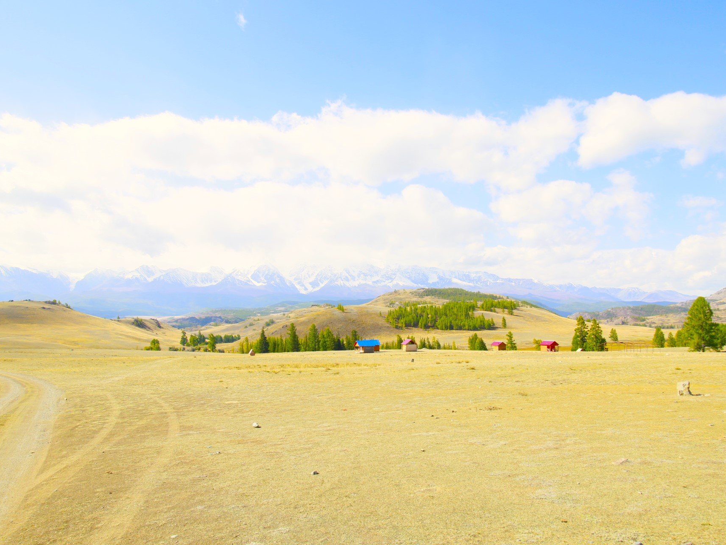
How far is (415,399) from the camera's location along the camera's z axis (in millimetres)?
22738

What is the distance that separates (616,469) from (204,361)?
62.0 m

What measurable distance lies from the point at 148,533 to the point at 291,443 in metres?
6.65

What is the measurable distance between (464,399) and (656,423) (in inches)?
367

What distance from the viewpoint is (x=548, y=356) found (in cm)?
5804

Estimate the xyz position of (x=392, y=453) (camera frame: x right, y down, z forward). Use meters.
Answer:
(0.89, 5.48, 11.86)

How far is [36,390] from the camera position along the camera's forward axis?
2782 cm

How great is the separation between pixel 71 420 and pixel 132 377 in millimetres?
22215

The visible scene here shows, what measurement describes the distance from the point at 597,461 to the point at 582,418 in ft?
20.7

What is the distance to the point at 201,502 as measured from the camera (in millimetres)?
8305

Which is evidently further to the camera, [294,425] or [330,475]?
[294,425]

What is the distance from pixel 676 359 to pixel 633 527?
42564 mm

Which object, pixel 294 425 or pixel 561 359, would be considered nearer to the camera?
pixel 294 425

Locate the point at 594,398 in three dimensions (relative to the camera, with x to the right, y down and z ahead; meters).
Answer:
(12.16, 6.67, 20.97)

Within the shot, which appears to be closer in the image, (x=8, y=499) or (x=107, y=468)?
(x=8, y=499)

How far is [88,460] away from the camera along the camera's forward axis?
38.2 ft

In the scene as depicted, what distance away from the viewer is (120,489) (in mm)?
9096

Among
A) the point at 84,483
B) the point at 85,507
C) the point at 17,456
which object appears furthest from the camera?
the point at 17,456

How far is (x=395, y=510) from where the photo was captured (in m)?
7.67

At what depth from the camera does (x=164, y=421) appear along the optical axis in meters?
17.5

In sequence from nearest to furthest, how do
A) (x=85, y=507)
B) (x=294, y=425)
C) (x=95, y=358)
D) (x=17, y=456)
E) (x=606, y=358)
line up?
(x=85, y=507)
(x=17, y=456)
(x=294, y=425)
(x=606, y=358)
(x=95, y=358)

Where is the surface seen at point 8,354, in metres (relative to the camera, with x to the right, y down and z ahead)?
(-72.12, 16.85, 77.83)

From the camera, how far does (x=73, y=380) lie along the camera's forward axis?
34.4 metres
